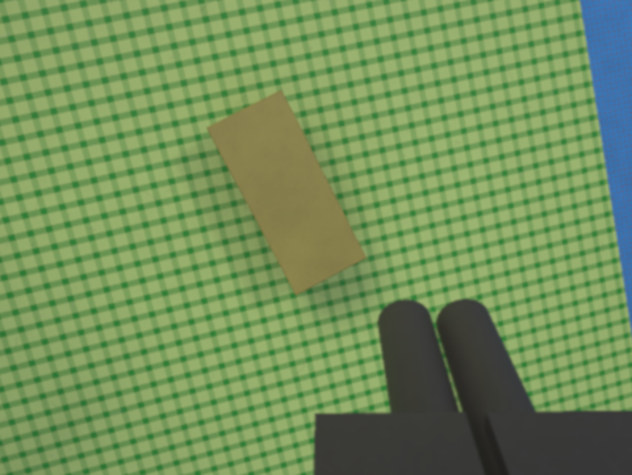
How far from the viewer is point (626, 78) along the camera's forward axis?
96.6cm

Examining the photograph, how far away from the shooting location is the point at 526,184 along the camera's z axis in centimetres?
32.7

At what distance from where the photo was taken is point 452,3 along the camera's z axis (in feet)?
1.013

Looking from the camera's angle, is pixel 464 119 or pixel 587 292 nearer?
pixel 464 119

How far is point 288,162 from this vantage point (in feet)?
0.881

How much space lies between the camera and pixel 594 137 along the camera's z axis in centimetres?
32.8

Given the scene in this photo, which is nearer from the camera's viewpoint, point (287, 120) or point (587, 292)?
point (287, 120)

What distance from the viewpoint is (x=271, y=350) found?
32.2 centimetres

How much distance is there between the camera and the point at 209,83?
0.981ft

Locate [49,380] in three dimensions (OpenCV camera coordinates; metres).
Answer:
(-0.155, 0.083, 0.309)

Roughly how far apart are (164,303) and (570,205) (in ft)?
0.845

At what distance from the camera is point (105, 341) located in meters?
0.310

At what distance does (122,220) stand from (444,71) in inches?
8.17

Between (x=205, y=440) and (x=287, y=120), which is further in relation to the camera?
(x=205, y=440)

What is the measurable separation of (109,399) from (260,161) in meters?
0.171

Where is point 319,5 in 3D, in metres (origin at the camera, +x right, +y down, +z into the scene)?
(0.002, -0.132, 0.301)

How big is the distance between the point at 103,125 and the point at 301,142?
0.116 meters

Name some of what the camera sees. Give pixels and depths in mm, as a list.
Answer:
- block (287, 191): 270 mm
